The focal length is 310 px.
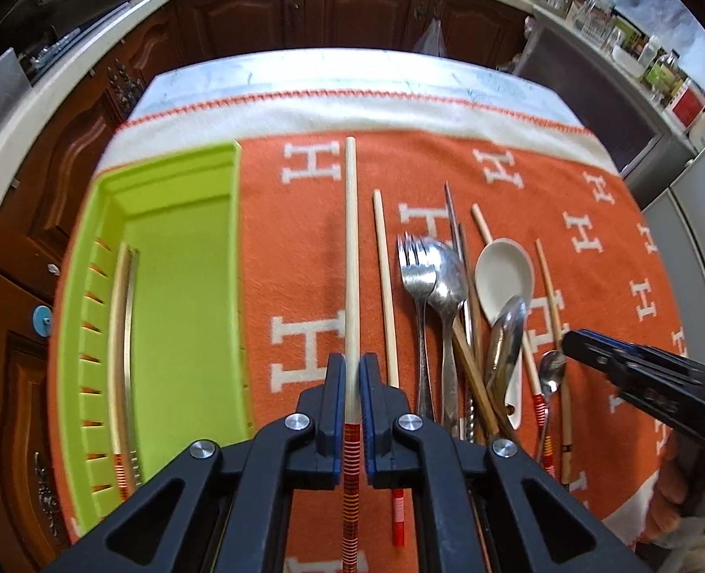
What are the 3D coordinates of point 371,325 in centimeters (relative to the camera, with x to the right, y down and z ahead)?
(1.1, 2.4, 18.3)

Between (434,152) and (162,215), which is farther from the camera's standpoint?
(434,152)

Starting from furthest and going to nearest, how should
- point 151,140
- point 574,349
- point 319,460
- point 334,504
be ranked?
point 151,140 → point 574,349 → point 334,504 → point 319,460

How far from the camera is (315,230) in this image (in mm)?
204

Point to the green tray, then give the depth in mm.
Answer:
(183, 306), 173 mm

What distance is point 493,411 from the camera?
0.156 m

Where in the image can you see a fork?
[416, 279]

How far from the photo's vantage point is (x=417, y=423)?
0.079 m

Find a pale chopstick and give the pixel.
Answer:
(351, 258)

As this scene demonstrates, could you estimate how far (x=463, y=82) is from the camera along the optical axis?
0.325 metres

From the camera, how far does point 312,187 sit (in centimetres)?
21.8

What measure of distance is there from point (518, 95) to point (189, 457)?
52.2cm

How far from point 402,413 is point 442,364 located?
3.64 inches

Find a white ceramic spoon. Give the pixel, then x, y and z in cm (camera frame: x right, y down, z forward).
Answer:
[504,272], at (10.2, -1.0, 18.6)

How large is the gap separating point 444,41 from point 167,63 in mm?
811

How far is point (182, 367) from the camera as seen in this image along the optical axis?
0.519 ft

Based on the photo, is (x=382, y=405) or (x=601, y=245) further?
(x=601, y=245)

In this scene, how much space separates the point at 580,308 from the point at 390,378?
177 millimetres

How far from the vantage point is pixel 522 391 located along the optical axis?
17.3 centimetres

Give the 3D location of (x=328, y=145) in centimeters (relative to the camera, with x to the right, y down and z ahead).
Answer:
(-2.0, -11.9, 23.7)

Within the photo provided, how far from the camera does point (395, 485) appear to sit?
0.068 m
